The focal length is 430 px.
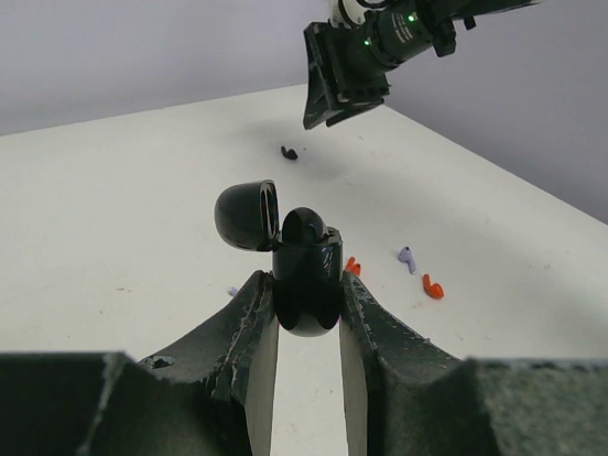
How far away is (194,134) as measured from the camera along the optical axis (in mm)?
591

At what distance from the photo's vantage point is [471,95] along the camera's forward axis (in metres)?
0.75

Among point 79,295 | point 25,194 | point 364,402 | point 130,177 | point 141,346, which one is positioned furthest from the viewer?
point 130,177

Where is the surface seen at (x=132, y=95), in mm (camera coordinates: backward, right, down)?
(-612, -243, -188)

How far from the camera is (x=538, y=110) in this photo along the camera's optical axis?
688mm

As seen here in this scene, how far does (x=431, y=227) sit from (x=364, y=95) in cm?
18.1

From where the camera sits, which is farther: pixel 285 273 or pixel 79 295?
pixel 79 295

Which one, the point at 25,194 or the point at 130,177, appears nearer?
the point at 25,194

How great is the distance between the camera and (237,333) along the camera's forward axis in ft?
0.30

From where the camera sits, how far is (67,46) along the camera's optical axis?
51.7cm

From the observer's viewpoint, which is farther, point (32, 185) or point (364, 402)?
point (32, 185)

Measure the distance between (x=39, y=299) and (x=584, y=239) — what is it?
0.65 m

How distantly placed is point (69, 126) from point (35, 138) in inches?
1.81

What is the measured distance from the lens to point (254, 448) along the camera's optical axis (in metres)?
0.09

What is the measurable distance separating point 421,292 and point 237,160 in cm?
28.6

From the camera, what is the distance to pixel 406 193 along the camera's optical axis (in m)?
0.59

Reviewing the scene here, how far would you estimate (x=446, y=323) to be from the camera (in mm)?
412

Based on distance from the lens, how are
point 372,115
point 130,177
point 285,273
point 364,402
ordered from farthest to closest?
point 372,115, point 130,177, point 285,273, point 364,402

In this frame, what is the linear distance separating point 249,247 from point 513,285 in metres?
0.44

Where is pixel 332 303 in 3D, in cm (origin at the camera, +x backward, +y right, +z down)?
(-12.2, 0.8, 2.1)

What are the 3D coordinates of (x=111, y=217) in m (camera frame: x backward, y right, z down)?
(-0.434, -0.193, -0.010)

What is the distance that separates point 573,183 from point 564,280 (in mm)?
258

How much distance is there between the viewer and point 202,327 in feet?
0.31
